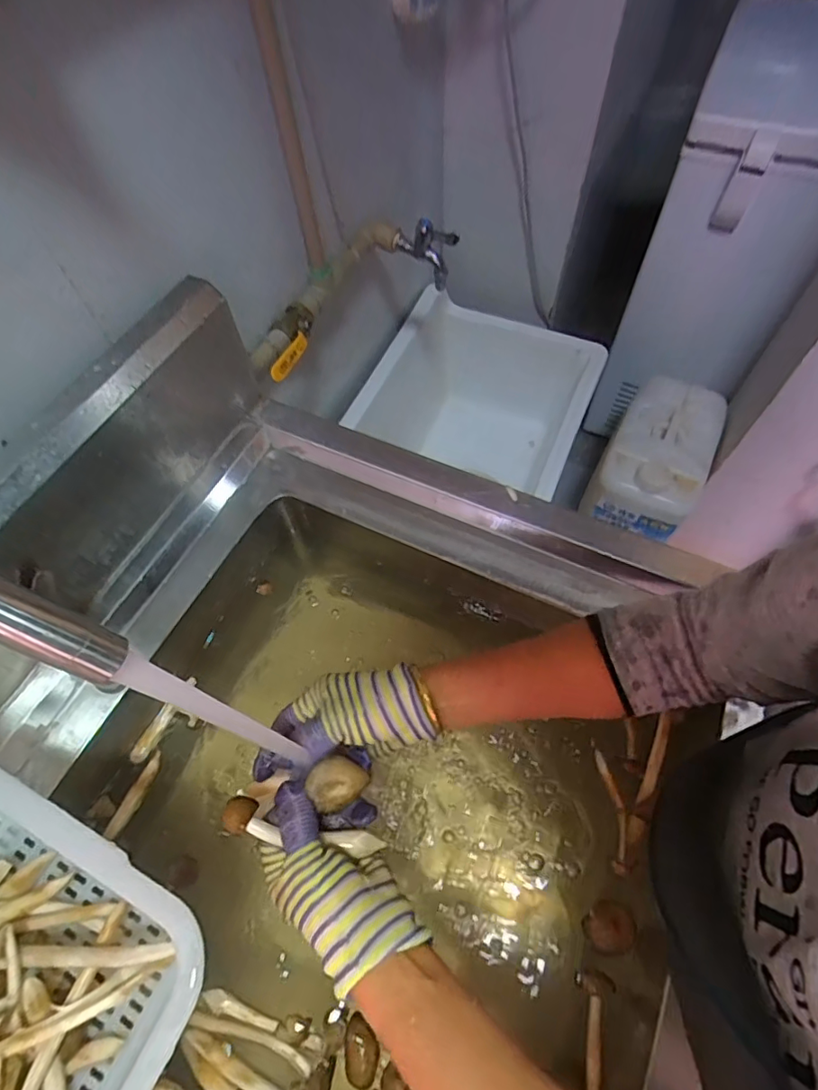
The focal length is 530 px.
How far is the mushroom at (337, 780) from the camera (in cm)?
37.6
